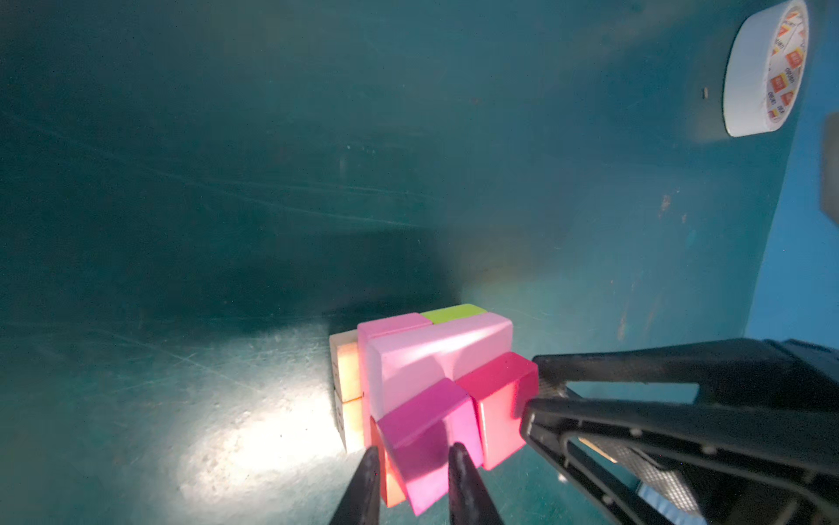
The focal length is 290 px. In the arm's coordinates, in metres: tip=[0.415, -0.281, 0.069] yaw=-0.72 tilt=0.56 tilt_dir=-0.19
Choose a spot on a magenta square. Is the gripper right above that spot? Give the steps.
Magenta square: at (426, 436)
Where the gripper would land: (412, 455)
Gap right in the image ≈ 0.005 m
Gap up in the image ≈ 0.005 m
Image right, in the arm's axes = (cos(yaw), sin(yaw)) = (cos(-0.72), sin(-0.72)) = (0.752, -0.659)
Image up, in the arm's axes = (-sin(yaw), cos(yaw)) = (0.659, 0.752)
Move = gap right * image right + gap up * image up = 0.005 * (0.752, -0.659) + 0.005 * (0.659, 0.752) = (0.007, 0.000) m
Goal = tip + move = (0.415, -0.281) + (0.007, 0.000) = (0.422, -0.281) m
Distance to move = sqrt(0.007^2 + 0.000^2) = 0.007 m
Lined up (within 0.02 m)? 0.007 < 0.02, so yes
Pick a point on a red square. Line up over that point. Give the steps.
Red square: at (499, 408)
Where the gripper would land: (412, 455)
Gap right in the image ≈ 0.037 m
Gap up in the image ≈ 0.005 m
Image right, in the arm's axes = (cos(yaw), sin(yaw)) = (cos(-0.72), sin(-0.72)) = (0.752, -0.659)
Image up, in the arm's axes = (-sin(yaw), cos(yaw)) = (0.659, 0.752)
Move = gap right * image right + gap up * image up = 0.037 * (0.752, -0.659) + 0.005 * (0.659, 0.752) = (0.031, -0.021) m
Goal = tip + move = (0.415, -0.281) + (0.031, -0.021) = (0.446, -0.302) m
Distance to move = sqrt(0.031^2 + (-0.021)^2) = 0.037 m
Lined up already (within 0.02 m)? 0.037 >= 0.02, so no
